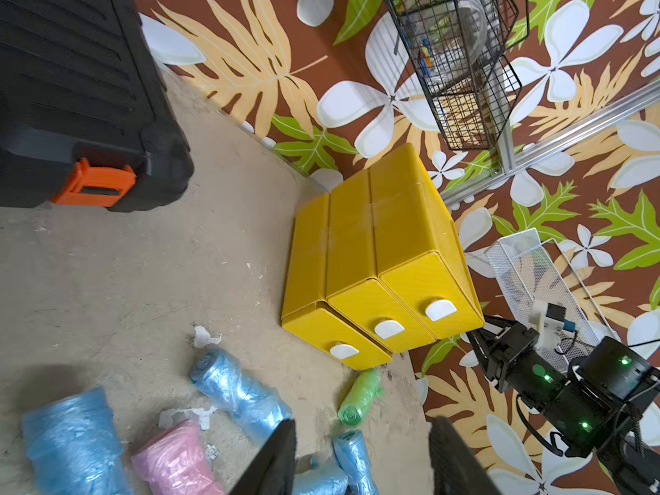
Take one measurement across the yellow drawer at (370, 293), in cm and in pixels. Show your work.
Actual size ≈ 24.5 cm
Edge pixels: (331, 195), (394, 351)
Size in pixels = √((394 − 331)² + (351 − 195)²) = 168 px
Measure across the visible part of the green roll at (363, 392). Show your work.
Actual size ≈ 10.2 cm
Edge pixels: (342, 423), (379, 370)
Size in pixels = √((379 − 342)² + (423 − 370)²) = 65 px
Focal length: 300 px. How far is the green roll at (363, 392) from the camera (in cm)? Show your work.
Distance = focal length × actual size / size in pixels = 300 × 10.2 / 65 = 47.1 cm
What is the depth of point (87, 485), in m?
0.175
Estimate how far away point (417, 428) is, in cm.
64.1
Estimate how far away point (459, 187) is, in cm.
84.5
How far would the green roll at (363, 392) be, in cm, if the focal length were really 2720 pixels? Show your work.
Distance = focal length × actual size / size in pixels = 2720 × 10.2 / 65 = 426.8 cm
